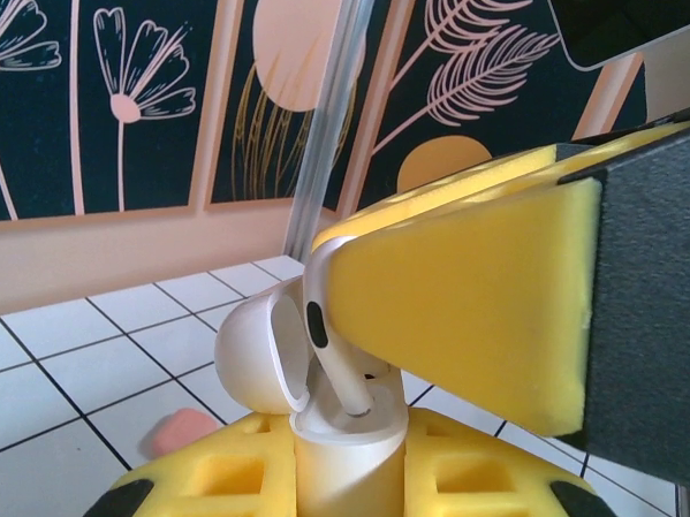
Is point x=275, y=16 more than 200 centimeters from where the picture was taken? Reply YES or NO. NO
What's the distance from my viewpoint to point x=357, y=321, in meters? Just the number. 0.072
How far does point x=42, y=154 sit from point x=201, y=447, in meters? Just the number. 0.550
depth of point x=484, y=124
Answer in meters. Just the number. 0.721
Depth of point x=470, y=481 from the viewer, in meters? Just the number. 0.070
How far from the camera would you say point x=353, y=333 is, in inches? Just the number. 2.9
